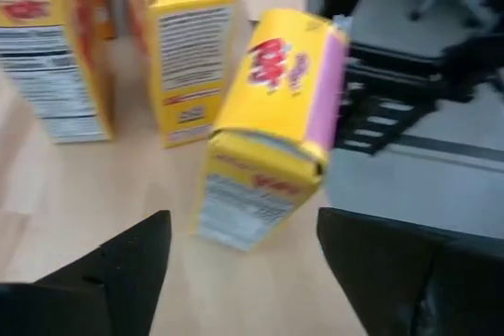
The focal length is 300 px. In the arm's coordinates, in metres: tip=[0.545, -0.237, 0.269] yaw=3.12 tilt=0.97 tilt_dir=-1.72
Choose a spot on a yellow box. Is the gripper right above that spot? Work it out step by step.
Yellow box: pixel (182, 28)
Going straight down, the gripper lands at: (203, 293)
Offset right in the image ≈ -0.029 m
Offset up in the image ≈ 0.088 m
Image right, in the arm's axes = (cos(yaw), sin(yaw)) = (cos(3.12), sin(3.12)) = (-1.000, 0.022)
Image up, in the arm's axes = (-sin(yaw), cos(yaw)) = (-0.022, -1.000)
Move = offset right · image right + offset up · image up = -0.029 · (-1.000, 0.022) + 0.088 · (-0.022, -1.000) = (0.027, -0.089) m
New position = tip + move = (0.545, -0.237) + (0.027, -0.089) = (0.572, -0.326) m
Length of the move = √(0.027² + (-0.089)²) = 0.093 m
Lined up (within 0.02 m)? 0.093 ≥ 0.02, so no
